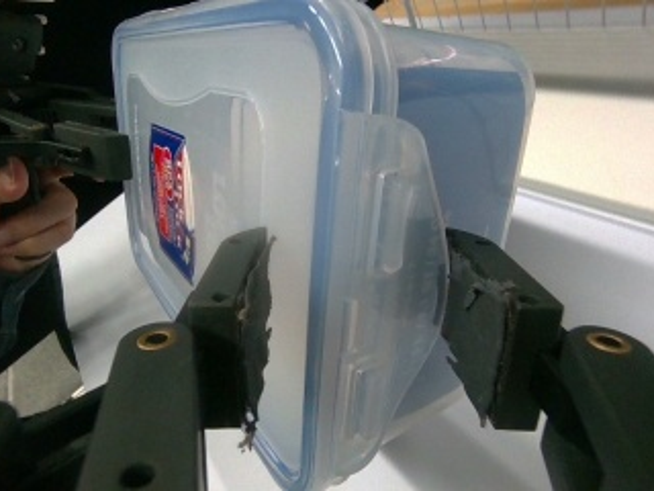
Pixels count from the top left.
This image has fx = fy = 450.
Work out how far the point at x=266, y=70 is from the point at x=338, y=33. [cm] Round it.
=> 2 cm.
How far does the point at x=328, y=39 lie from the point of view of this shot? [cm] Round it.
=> 8 cm.
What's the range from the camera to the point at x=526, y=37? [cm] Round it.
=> 36 cm.
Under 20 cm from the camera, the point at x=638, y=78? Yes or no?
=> No.
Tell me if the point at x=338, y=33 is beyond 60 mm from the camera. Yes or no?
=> Yes.
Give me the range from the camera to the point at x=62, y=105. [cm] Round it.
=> 26 cm.
